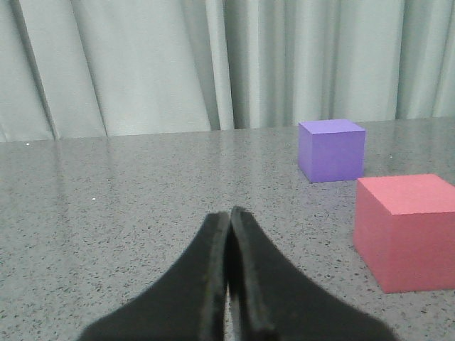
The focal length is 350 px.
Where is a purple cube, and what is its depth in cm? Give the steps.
Position in the image: (332, 149)
Edges: (298, 150), (364, 150)
Apparent span = 364 − 298 = 66 px
Real span ≈ 8.0 cm
Distance = focal length × real span / apparent span = 350 × 8.0 / 66 = 42.4 cm
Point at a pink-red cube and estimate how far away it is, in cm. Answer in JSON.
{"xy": [407, 230], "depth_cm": 21.8}
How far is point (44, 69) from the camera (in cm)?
61.0
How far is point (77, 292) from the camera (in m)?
0.251
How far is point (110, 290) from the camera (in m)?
0.250
